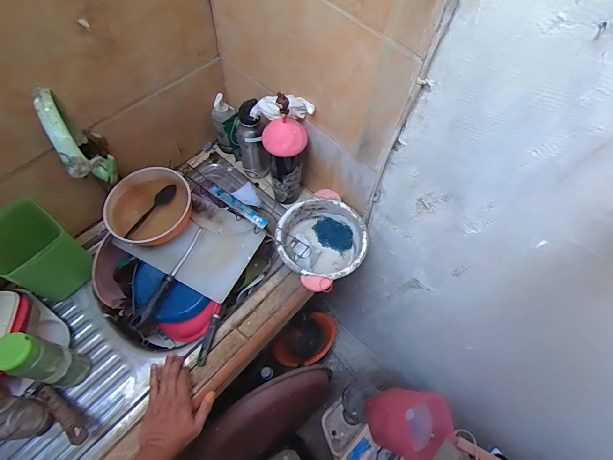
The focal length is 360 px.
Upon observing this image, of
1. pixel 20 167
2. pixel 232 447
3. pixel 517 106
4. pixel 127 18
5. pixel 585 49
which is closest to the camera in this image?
pixel 585 49

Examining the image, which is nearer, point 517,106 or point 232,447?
point 517,106

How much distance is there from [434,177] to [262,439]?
969 millimetres

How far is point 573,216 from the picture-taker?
472 mm

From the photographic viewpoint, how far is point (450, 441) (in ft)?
2.776

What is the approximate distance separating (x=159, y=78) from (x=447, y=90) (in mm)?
658

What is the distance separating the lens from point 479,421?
1071mm

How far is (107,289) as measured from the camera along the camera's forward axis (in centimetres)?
86.5

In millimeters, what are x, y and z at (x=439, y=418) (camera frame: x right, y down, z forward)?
(316, 448, 848)

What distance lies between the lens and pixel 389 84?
1.767ft

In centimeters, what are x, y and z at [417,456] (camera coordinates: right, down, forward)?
(25.9, 52.9, 83.2)

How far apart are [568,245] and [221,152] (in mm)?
844

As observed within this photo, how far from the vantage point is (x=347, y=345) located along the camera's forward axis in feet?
4.809

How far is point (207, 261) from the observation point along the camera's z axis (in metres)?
0.819

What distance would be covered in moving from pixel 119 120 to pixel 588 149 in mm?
845

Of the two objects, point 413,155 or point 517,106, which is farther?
point 413,155

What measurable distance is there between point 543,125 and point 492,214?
17.4cm

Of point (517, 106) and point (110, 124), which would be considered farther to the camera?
point (110, 124)

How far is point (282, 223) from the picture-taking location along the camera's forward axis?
82.2 cm

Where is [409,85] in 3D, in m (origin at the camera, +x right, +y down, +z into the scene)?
(0.148, -0.208, 0.513)

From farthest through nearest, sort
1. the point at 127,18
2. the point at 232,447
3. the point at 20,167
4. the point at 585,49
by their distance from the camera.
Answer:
the point at 232,447
the point at 20,167
the point at 127,18
the point at 585,49

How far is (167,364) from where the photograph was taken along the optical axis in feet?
2.398

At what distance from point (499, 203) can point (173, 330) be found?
714mm
